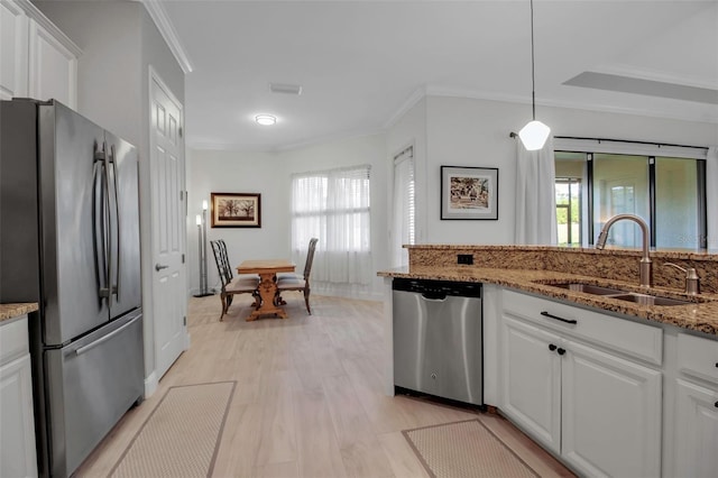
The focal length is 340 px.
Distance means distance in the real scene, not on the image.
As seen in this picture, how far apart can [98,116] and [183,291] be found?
5.27 feet

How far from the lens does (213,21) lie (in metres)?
2.69

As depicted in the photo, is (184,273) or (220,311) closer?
(184,273)

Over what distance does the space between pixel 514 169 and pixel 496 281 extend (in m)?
2.70

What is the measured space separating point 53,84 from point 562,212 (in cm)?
517

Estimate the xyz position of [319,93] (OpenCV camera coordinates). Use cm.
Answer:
(-48, -176, 411)

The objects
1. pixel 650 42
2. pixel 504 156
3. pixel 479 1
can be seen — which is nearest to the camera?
pixel 479 1

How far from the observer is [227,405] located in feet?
7.48

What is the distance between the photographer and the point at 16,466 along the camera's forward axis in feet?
4.35

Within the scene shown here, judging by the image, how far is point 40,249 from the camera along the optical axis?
4.88 feet

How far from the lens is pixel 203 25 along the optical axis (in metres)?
2.73

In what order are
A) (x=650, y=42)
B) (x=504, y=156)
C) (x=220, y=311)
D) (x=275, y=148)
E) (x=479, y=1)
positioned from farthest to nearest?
1. (x=275, y=148)
2. (x=220, y=311)
3. (x=504, y=156)
4. (x=650, y=42)
5. (x=479, y=1)

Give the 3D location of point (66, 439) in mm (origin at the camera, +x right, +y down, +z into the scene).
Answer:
(-1307, 896, 1517)

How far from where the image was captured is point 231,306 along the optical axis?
5270 mm

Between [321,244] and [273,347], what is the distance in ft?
9.55

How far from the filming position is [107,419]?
183cm

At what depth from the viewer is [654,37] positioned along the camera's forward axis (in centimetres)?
303

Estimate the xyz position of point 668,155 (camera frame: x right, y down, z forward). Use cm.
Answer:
(433, -117, 475)

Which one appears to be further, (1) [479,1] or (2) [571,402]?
(1) [479,1]

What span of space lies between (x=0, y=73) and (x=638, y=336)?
3087 millimetres

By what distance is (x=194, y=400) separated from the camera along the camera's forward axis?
2354 mm

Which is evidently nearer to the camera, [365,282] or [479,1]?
[479,1]

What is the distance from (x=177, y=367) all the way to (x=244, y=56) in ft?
9.48
